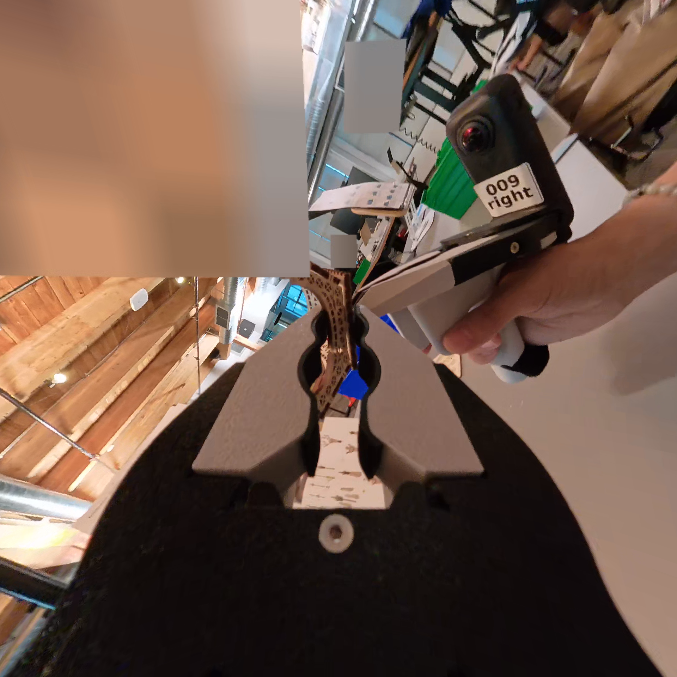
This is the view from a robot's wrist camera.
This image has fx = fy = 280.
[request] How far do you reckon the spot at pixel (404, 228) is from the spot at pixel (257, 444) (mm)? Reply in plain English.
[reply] About 4998 mm.
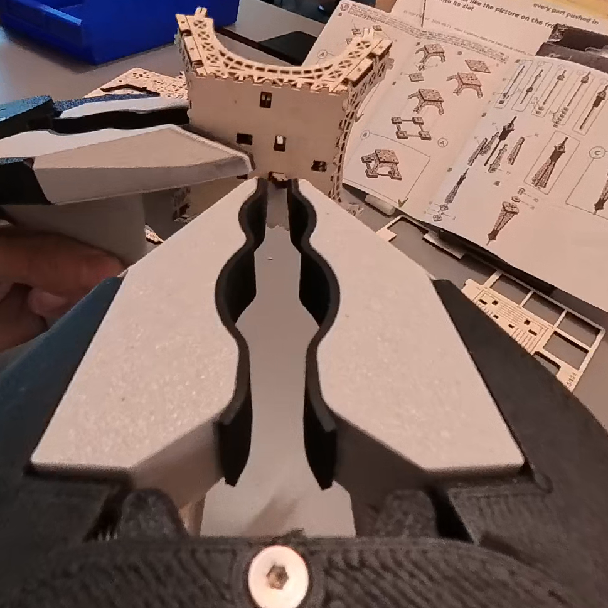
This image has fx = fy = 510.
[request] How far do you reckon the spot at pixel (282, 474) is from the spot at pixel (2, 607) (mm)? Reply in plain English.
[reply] About 221 mm.
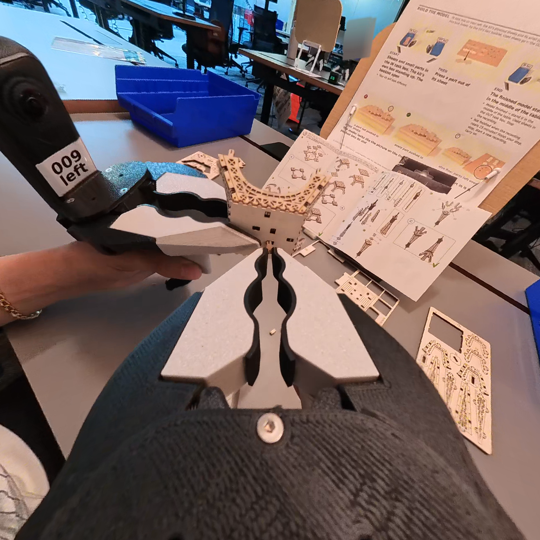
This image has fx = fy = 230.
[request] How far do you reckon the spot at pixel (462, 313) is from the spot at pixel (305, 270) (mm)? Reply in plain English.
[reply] About 405 mm.
